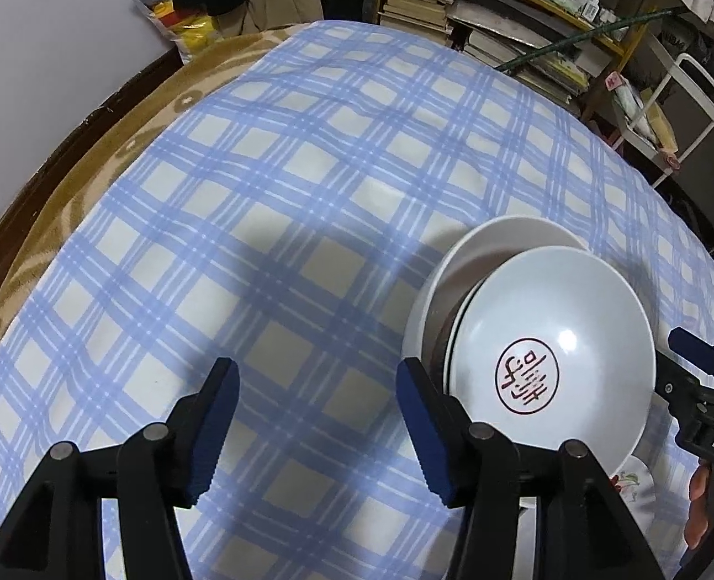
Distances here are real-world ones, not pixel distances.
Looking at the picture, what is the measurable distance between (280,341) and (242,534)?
11.3cm

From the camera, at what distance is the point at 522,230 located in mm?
155

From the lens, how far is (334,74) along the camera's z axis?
0.877ft

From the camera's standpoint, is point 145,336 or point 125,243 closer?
point 145,336

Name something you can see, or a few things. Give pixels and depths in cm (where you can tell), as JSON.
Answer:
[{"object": "larger white bowl", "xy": [482, 243], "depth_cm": 15.3}, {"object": "table", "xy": [268, 194], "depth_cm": 21.0}, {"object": "white cart", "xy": [682, 105]}, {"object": "top bowl", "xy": [553, 344], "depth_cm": 15.7}]

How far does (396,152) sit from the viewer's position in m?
0.235

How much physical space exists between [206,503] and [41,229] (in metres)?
0.390

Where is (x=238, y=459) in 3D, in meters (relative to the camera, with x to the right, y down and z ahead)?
(-0.060, 0.091, 0.156)

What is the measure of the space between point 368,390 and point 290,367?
0.141 ft

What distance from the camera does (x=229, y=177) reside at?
0.215 meters

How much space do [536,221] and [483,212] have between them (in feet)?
0.252

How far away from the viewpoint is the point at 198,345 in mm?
174

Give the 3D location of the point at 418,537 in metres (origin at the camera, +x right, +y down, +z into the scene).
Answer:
(0.039, 0.140, 0.154)

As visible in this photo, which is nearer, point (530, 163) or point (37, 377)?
point (37, 377)

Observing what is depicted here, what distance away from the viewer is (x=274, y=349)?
17.8 cm

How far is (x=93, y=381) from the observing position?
0.508 feet

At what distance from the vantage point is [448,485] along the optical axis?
2.62 inches

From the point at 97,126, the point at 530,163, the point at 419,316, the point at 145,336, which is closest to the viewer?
the point at 419,316
